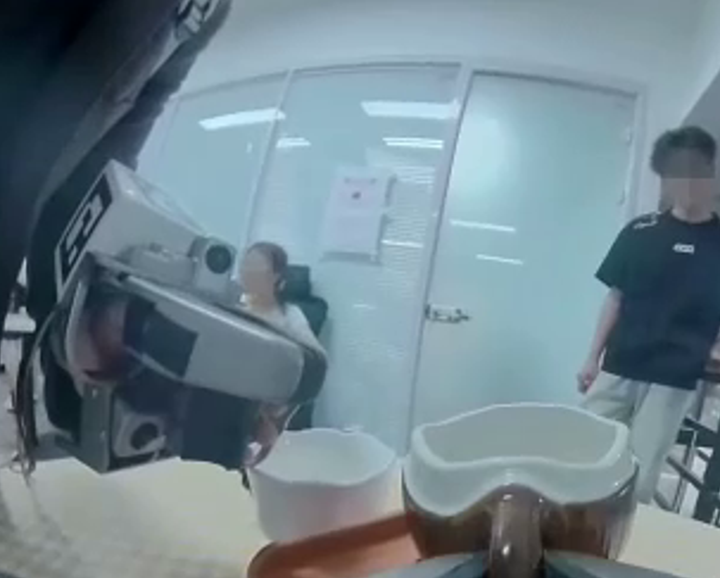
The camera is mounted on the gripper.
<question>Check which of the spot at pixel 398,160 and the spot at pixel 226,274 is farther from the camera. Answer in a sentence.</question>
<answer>The spot at pixel 398,160 is deeper.</answer>
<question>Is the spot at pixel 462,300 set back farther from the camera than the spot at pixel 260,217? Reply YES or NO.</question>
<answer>NO</answer>
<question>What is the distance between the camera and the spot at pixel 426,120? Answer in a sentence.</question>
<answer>I'd estimate 189 centimetres.</answer>
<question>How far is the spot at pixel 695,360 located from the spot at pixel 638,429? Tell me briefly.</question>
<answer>~31 centimetres</answer>
